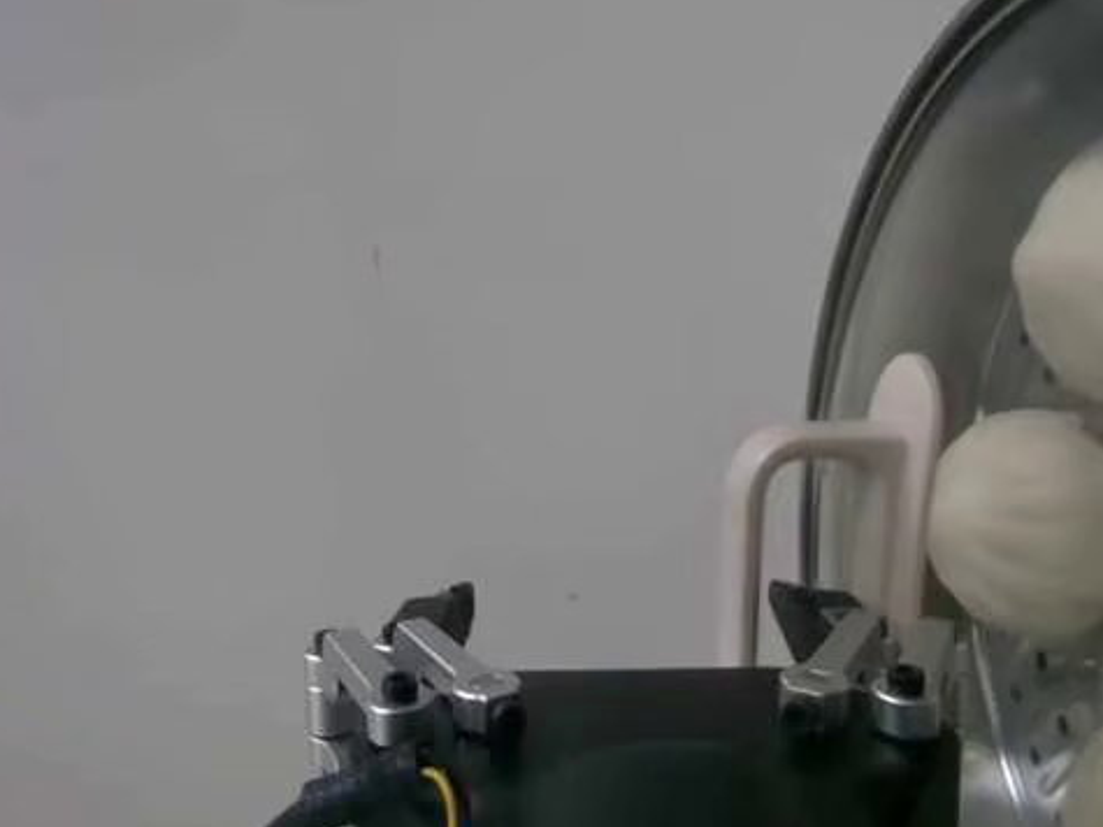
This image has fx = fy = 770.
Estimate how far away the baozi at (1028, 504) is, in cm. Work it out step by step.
True size ~ 7.6 cm
Opposite edges: (1028, 410), (1028, 639)
Size in the image = 639 - 410 = 229 px
Distance = focal length * true size / size in the image = 770 * 7.6 / 229 = 25.6 cm
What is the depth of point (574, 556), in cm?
51.0
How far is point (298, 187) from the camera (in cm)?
50.3
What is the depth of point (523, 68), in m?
0.508
